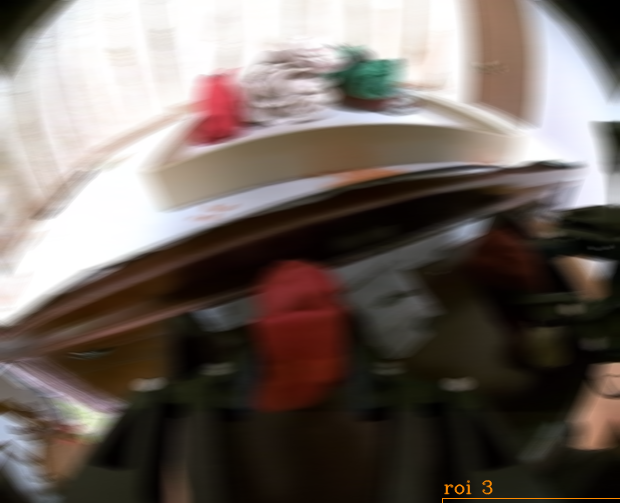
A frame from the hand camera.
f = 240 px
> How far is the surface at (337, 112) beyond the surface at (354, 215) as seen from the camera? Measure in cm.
Around 13.5 centimetres deeper.
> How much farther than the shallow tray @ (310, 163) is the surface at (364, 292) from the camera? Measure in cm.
I'd say 10.7 centimetres.
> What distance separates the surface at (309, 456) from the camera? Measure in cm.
Approximately 15.0 centimetres.
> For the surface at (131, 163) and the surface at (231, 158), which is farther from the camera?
The surface at (131, 163) sits farther back.
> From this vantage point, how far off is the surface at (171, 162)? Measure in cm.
Around 10.9 centimetres.
